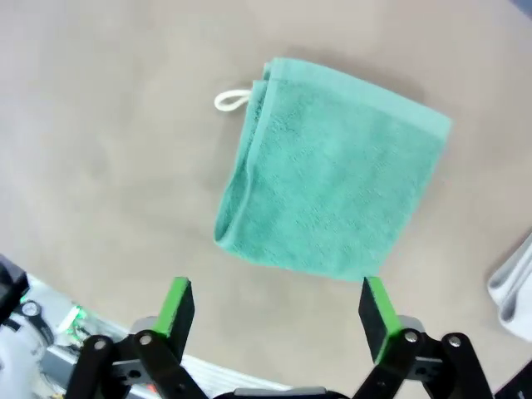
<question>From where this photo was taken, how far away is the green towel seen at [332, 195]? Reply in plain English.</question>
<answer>About 248 millimeters.</answer>
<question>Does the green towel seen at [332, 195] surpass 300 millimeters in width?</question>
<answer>No.</answer>
